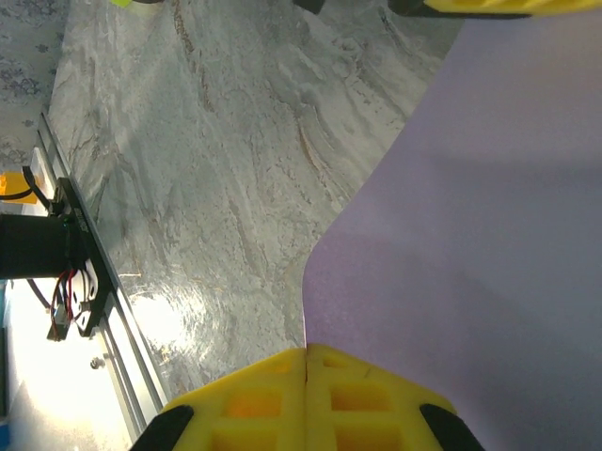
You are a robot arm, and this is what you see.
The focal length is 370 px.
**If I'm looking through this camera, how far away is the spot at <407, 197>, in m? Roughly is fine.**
0.13

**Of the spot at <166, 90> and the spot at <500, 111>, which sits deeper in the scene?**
spot at <166, 90>

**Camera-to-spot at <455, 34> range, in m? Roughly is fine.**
0.12

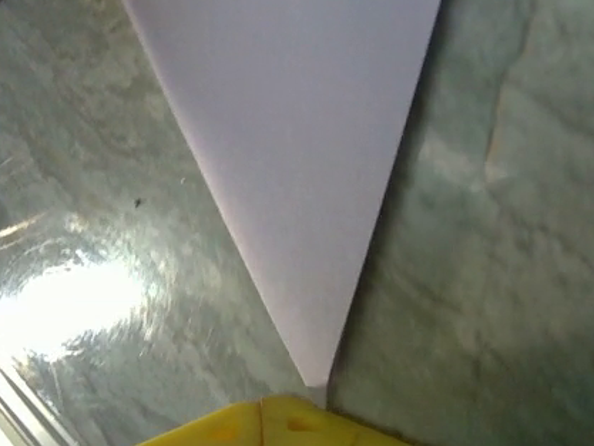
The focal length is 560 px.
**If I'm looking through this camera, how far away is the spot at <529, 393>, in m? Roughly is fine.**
0.06

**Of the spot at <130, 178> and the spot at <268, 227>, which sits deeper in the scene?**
spot at <130, 178>

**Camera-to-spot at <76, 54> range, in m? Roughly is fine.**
0.10

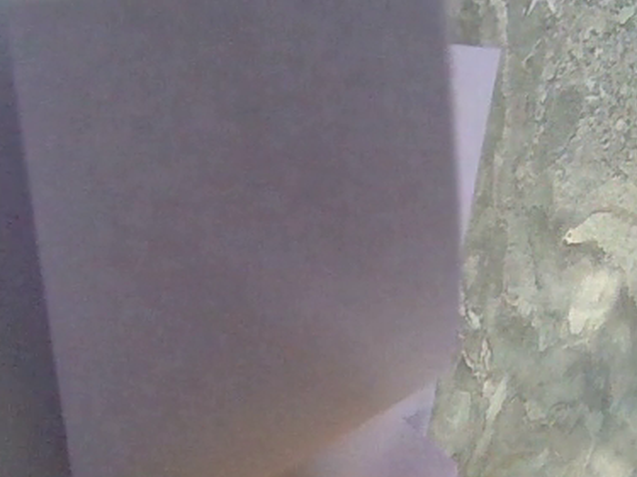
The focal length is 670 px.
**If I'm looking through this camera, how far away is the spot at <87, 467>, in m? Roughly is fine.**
0.06

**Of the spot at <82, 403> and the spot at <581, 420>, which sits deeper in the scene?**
spot at <581, 420>

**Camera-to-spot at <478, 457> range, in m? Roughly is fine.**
0.13

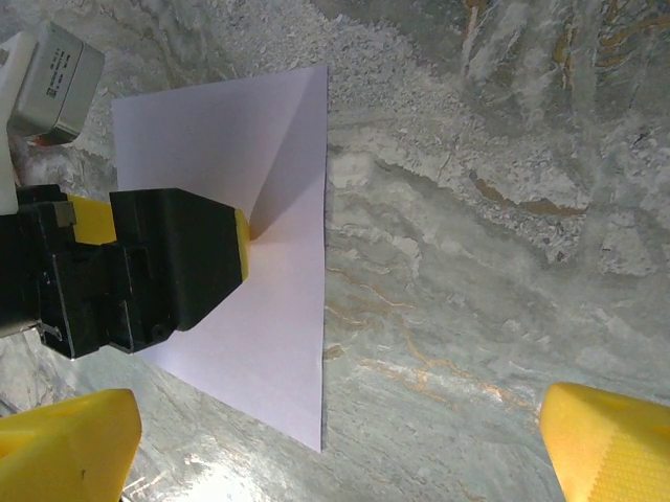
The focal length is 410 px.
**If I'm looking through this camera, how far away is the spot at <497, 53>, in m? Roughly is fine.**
0.14

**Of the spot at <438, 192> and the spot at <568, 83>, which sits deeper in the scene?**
spot at <438, 192>

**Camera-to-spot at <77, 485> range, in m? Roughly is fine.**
0.07

